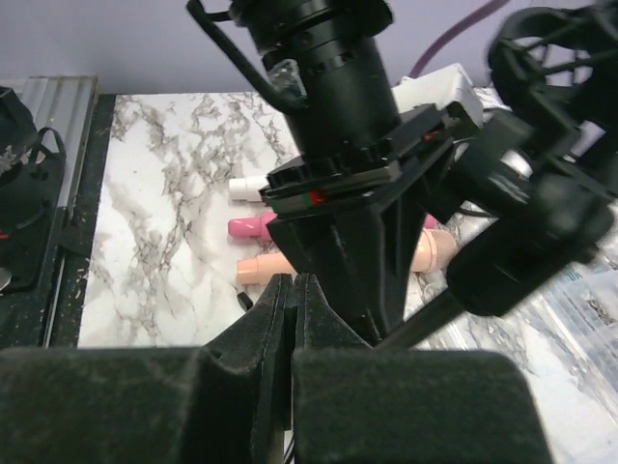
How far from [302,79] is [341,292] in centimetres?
10.3

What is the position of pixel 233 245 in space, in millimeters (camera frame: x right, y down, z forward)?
(-88, 12, 425)

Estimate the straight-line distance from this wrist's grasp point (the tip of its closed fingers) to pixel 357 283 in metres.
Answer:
0.04

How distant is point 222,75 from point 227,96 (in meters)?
0.06

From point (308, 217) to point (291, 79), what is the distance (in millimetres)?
63

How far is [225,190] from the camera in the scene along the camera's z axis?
477 mm

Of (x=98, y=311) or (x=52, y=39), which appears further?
(x=52, y=39)

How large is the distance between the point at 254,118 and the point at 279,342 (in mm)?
542

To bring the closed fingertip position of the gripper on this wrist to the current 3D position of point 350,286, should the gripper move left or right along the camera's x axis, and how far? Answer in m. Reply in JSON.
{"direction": "right", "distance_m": 0.025}

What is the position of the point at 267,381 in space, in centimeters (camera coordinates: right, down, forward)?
(-0.7, 2.4, 6.2)

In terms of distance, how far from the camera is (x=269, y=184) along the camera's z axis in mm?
191

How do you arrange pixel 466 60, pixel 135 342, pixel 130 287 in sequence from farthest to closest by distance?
pixel 466 60 → pixel 130 287 → pixel 135 342

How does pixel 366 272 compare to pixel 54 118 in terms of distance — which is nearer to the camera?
pixel 366 272

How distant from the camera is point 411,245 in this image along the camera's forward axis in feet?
0.66

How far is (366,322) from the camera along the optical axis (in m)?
0.19

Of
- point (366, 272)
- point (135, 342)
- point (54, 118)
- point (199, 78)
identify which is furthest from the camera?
point (199, 78)

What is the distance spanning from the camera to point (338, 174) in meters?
0.16

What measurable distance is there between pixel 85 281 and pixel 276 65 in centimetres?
32.1

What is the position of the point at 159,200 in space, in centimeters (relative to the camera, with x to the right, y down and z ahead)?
(-18.2, -4.0, 45.4)

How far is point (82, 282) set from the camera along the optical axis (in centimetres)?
37.9

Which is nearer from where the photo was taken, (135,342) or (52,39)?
(135,342)

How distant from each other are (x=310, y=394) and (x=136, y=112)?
2.022ft

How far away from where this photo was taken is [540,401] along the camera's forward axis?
350 mm

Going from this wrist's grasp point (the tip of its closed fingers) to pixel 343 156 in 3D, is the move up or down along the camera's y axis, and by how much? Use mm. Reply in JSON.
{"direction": "up", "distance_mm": 54}

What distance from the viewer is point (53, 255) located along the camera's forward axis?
391 mm

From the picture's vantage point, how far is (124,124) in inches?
21.17

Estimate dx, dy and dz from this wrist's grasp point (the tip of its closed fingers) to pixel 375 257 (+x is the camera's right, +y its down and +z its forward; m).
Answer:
(0.034, -0.009, 0.018)
